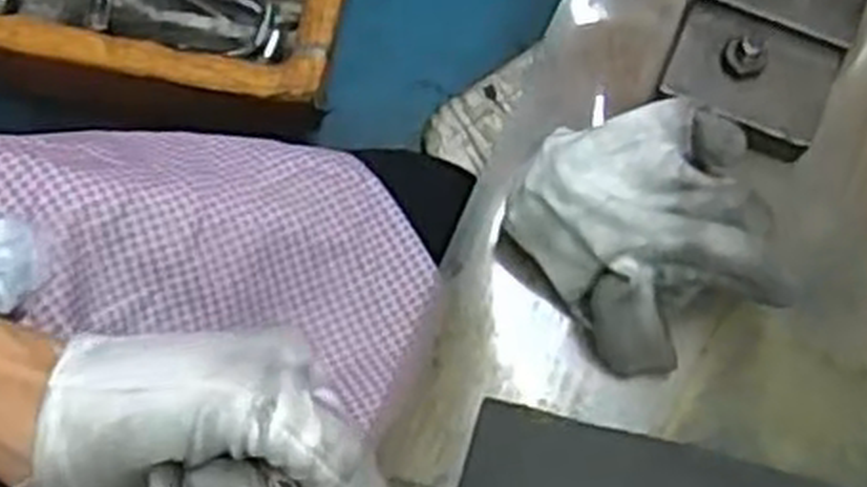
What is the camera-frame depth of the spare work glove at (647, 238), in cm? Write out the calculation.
Edges: (545, 138), (675, 363)
Physical size across the view ≈ 9.4 cm
Size in the image = √((675 − 545)² + (363 − 138)²) = 260 px
Focal length ≈ 1120 px
Depth = focal length × physical size ÷ size in the image = 1120 × 9.4 ÷ 260 = 40.5 cm
